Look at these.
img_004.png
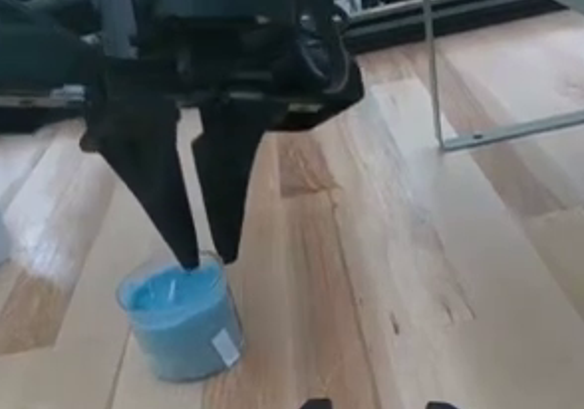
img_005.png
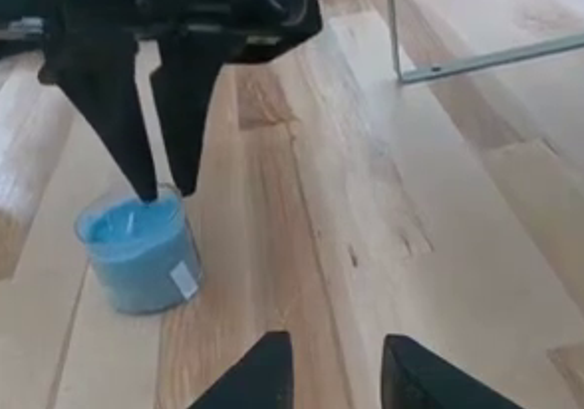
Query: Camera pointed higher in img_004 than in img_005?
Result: yes
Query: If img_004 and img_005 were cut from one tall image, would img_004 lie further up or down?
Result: up
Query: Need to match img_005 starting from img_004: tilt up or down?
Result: down
